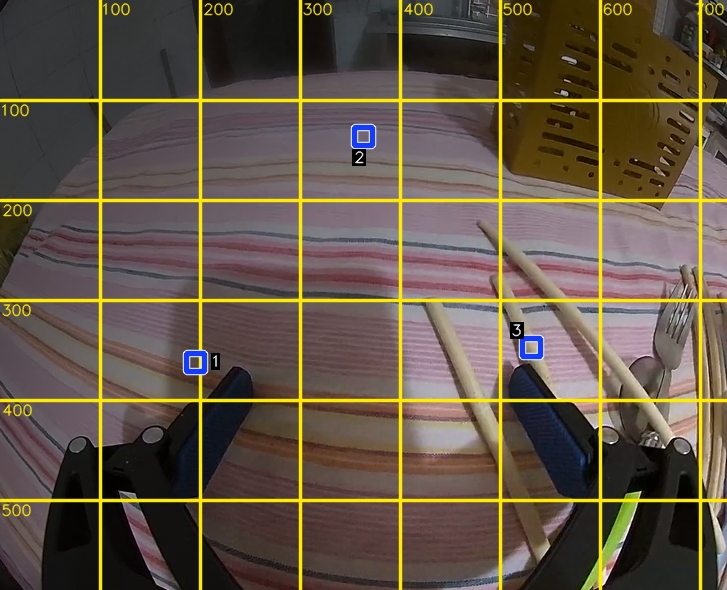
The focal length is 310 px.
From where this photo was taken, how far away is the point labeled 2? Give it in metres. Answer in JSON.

{"answer_m": 0.194}

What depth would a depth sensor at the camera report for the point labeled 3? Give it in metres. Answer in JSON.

{"answer_m": 0.108}

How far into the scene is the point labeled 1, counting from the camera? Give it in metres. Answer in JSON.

{"answer_m": 0.111}

